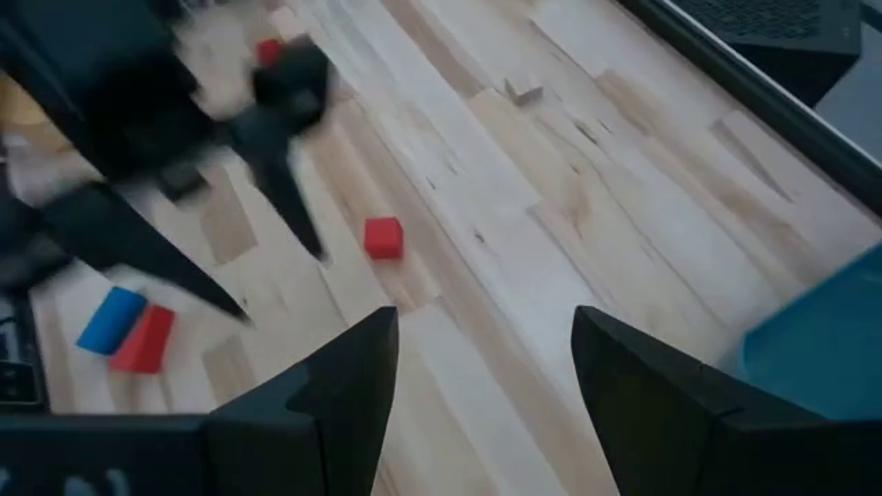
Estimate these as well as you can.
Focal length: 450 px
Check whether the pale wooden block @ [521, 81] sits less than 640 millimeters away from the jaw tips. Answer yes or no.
yes
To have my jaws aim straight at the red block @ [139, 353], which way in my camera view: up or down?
down
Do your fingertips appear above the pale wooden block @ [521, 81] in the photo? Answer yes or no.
no
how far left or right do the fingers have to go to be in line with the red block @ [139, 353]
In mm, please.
283 millimeters to the left
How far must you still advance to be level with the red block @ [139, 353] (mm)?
241 millimeters
